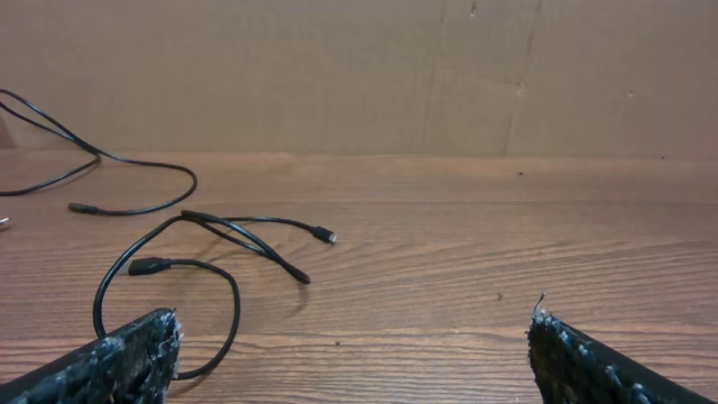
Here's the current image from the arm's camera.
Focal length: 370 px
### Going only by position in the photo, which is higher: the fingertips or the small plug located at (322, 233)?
the small plug located at (322, 233)

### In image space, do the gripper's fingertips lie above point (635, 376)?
yes

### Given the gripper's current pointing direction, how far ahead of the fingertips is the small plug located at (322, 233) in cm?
27.9

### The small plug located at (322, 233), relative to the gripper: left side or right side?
left

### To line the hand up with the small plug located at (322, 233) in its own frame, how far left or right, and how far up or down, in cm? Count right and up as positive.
[-4.2, -13.8]

